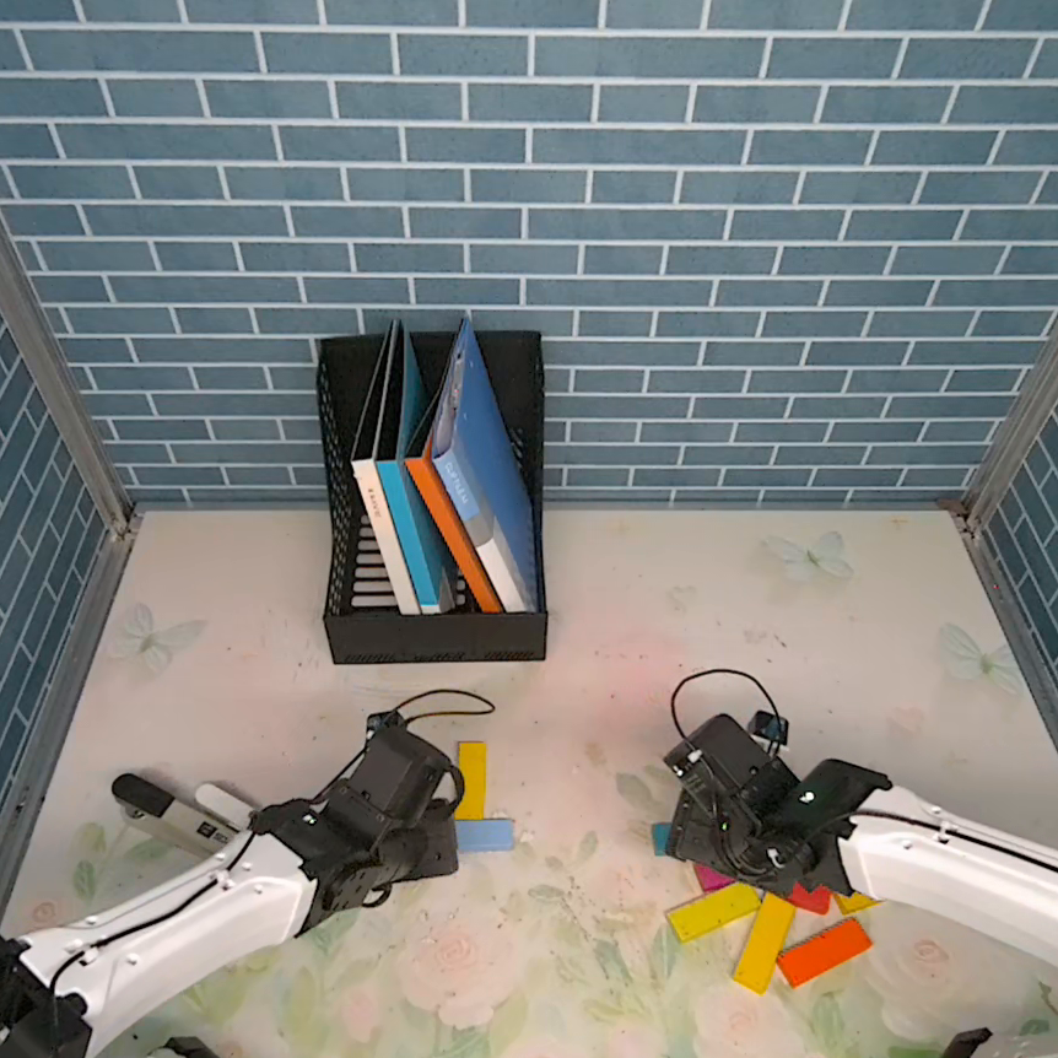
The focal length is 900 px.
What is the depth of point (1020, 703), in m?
1.052
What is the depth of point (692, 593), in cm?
115.9
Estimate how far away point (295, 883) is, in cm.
57.8
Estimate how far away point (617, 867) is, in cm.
92.0
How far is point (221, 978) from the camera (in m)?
0.851
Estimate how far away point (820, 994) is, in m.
0.844
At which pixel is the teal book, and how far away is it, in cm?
(413, 512), 89.8 cm
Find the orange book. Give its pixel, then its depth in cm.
(486, 603), 101.3 cm
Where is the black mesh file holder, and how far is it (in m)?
(435, 518), 0.920 m
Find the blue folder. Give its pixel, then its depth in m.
(490, 495), 0.965 m
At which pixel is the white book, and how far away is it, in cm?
(371, 480), 86.0 cm
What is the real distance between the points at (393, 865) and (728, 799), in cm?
26.5
